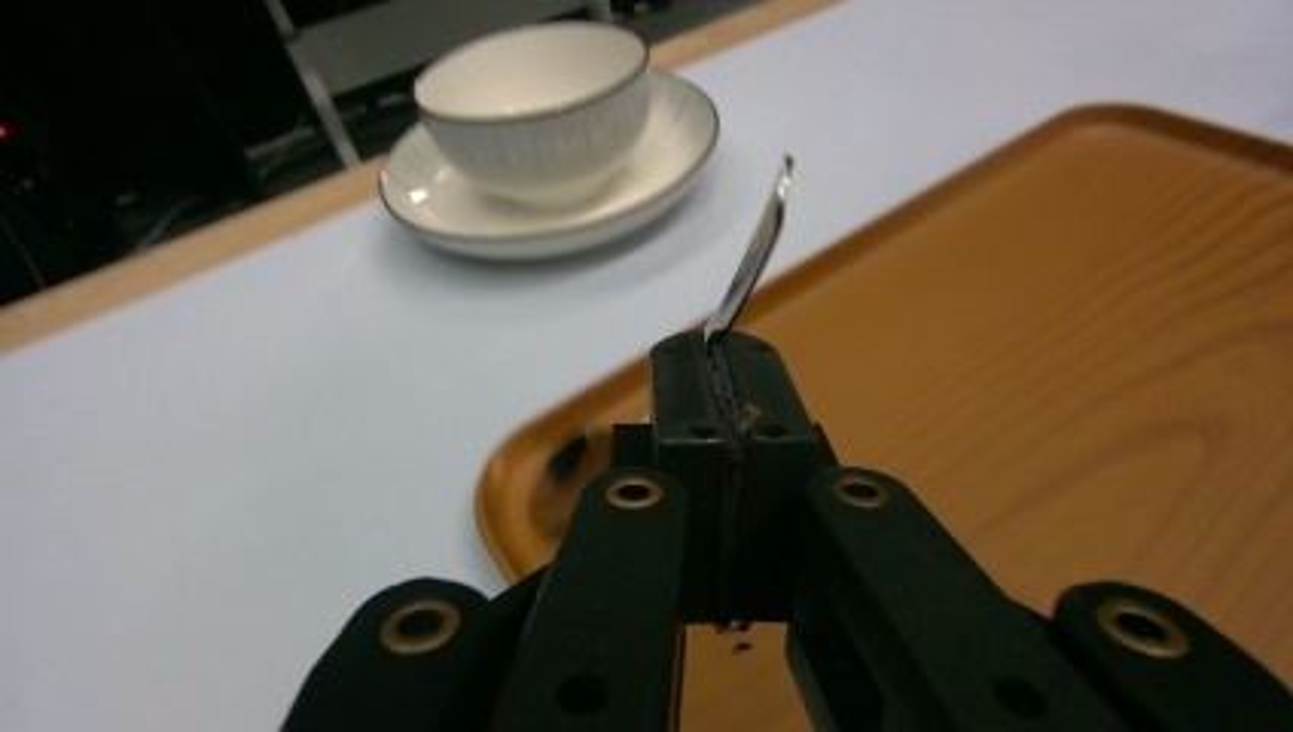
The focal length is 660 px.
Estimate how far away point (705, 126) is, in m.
0.348
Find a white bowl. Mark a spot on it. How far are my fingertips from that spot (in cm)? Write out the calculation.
Where the fingertips would meet: pixel (703, 410), depth ≈ 11.4 cm
White bowl: pixel (513, 123), depth ≈ 28.1 cm
Ahead = object depth − fingertip depth = 28.1 − 11.4 = 16.7 cm
Right of the fingertips ≈ -6.6 cm
Down from the fingertips ≈ -11.1 cm
Total distance = √(ahead² + right² + down²) = √(16.7² + (-6.6)² + (-11.1)²) = 21.1 cm
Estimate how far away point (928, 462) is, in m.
0.220
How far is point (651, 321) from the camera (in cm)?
29.1
